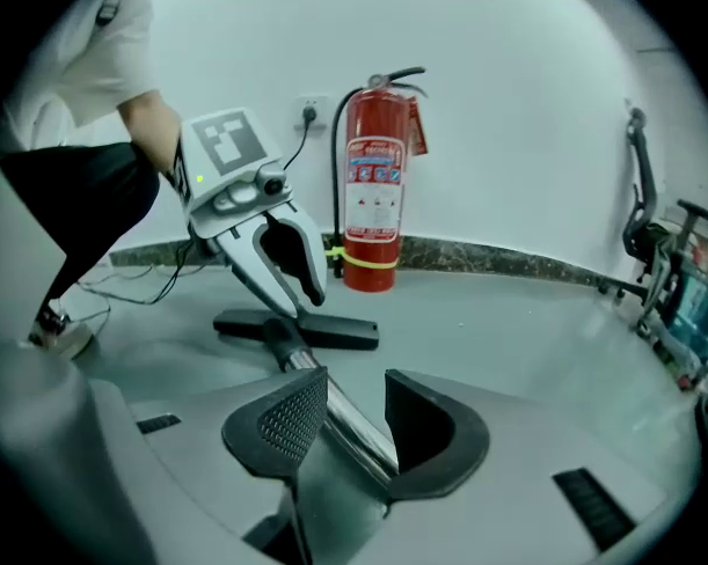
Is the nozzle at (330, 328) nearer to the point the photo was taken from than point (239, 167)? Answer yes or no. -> No.
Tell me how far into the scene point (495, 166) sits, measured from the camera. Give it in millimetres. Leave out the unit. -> 368
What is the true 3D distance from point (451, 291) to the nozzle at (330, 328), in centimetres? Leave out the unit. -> 33.4
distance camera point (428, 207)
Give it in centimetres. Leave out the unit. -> 44.3
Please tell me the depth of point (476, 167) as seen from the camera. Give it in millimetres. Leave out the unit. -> 377
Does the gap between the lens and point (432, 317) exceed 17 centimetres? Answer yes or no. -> Yes.
